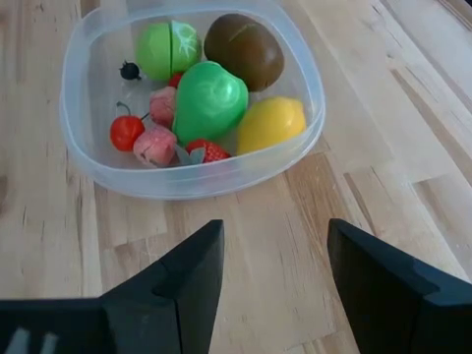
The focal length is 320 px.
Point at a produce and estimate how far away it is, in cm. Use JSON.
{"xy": [209, 98], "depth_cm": 21.1}
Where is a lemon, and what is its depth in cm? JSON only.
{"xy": [269, 124], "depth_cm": 21.4}
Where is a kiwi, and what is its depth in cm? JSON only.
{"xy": [244, 49], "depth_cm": 22.9}
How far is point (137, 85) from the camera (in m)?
0.268
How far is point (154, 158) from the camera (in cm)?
21.7
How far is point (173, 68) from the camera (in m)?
0.248
